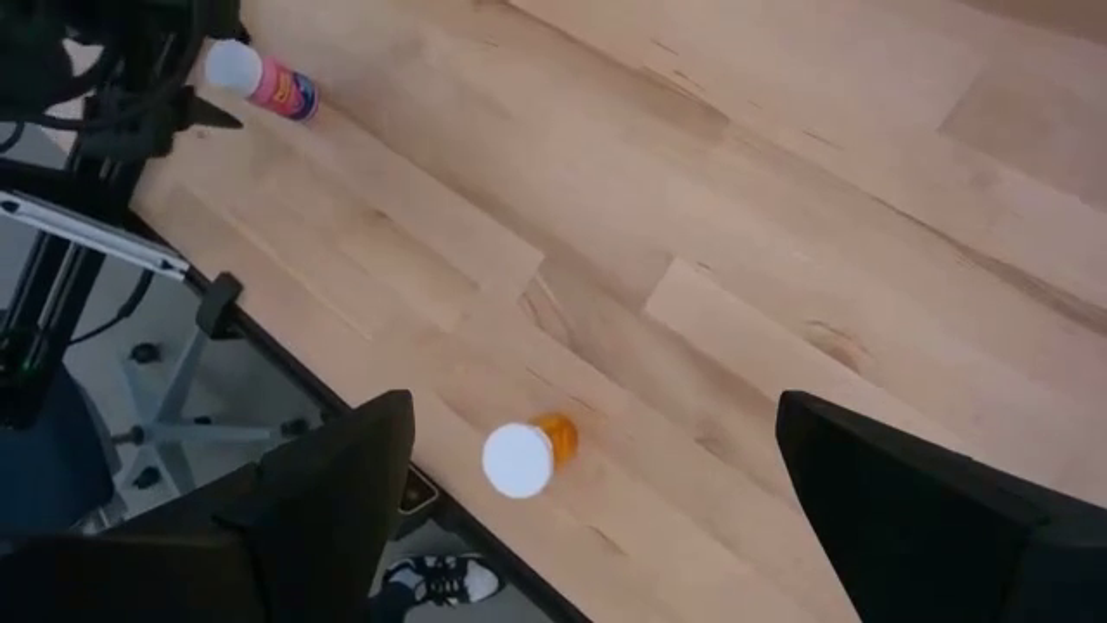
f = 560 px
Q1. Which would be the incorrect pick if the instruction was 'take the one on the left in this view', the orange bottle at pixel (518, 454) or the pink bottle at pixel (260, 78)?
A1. the orange bottle

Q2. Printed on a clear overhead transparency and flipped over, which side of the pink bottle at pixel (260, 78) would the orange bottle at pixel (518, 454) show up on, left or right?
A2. left

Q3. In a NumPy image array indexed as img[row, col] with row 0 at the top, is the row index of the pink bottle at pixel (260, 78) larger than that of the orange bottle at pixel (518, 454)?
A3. no

